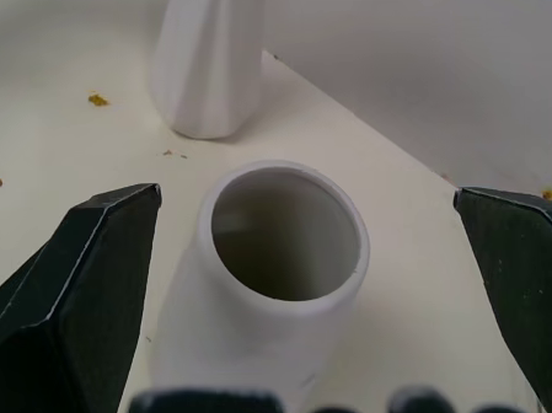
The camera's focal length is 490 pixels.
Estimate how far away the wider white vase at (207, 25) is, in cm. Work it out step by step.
Physical span ≈ 6.2 cm
Edge pixels: (166, 13), (261, 42)
Span in the image = √((261 - 166)² + (42 - 13)²) = 99 px
Depth = focal length · physical span / span in the image = 490 · 6.2 / 99 = 30.7 cm
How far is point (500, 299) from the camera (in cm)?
8.7
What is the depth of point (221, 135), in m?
0.347
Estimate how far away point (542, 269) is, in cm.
7.5
